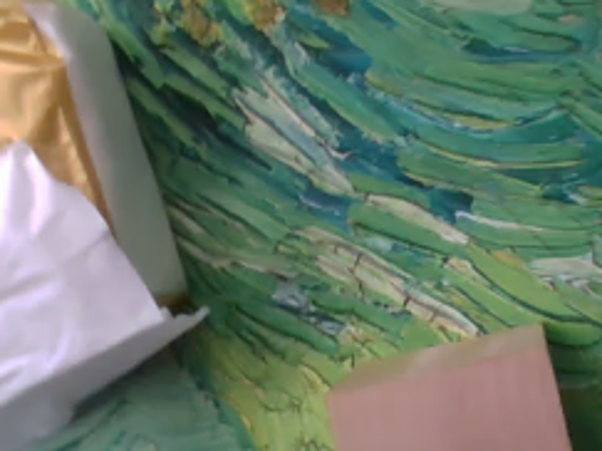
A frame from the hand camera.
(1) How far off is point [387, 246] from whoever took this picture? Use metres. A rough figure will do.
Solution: Around 0.35 m.
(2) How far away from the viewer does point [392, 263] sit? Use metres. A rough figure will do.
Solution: The depth is 0.35 m.
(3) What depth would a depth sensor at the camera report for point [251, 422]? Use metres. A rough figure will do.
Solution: I'd say 0.36 m.
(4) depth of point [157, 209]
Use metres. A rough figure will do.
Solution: Roughly 0.35 m.
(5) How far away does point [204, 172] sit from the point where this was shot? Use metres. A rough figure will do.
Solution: I'd say 0.36 m.
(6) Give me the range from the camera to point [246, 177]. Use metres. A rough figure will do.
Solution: 0.36 m.
